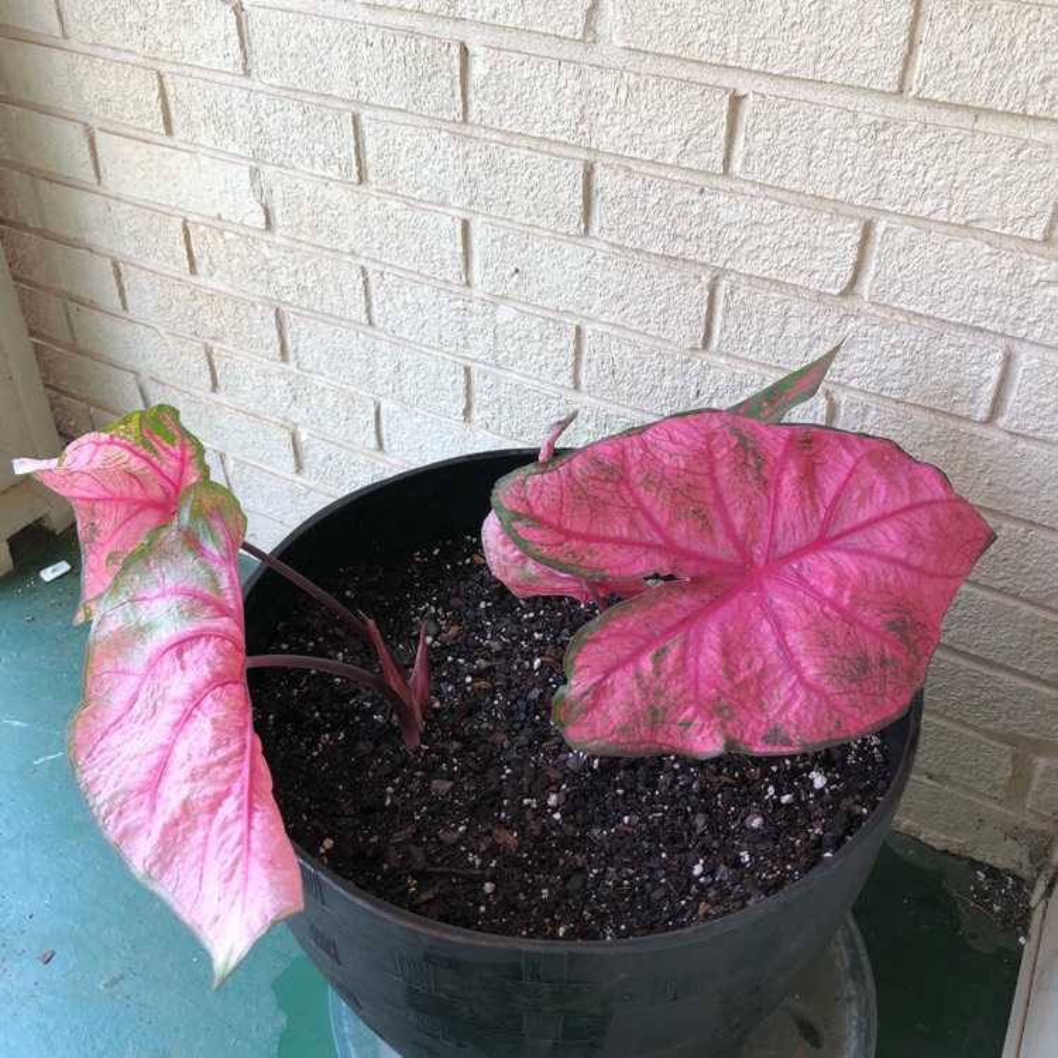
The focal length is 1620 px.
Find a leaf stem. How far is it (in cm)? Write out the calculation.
Location: (330, 669)
Opposite edges: (248, 656), (405, 703)
Apparent span = sqrt((405 - 248)^2 + (703 - 656)^2) = 164 px
Physical span ≈ 9.4 cm
Depth = focal length * physical span / apparent span = 1620 * 9.4 / 164 = 92.9 cm
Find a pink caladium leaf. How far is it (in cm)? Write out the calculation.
Location: (184, 732)
Opposite edges: (188, 487), (217, 982)
Apparent span = sqrt((217 - 188)^2 + (982 - 487)^2) = 496 px
Physical span ≈ 24.1 cm
Depth = focal length * physical span / apparent span = 1620 * 24.1 / 496 = 78.7 cm
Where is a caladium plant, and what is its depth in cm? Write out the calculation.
Location: (622, 519)
Opposite edges: (86, 696), (989, 533)
Apparent span = sqrt((989 - 86)^2 + (696 - 533)^2) = 918 px
Physical span ≈ 45.5 cm
Depth = focal length * physical span / apparent span = 1620 * 45.5 / 918 = 80.3 cm
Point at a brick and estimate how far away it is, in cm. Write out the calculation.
Location: (862, 351)
Opposite edges: (721, 315), (998, 385)
Apparent span = sqrt((998 - 721)^2 + (385 - 315)^2) = 286 px
Physical span ≈ 18.2 cm
Depth = focal length * physical span / apparent span = 1620 * 18.2 / 286 = 103.1 cm
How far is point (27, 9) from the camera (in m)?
1.247
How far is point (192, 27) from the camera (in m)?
1.163
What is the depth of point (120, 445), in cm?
91.1
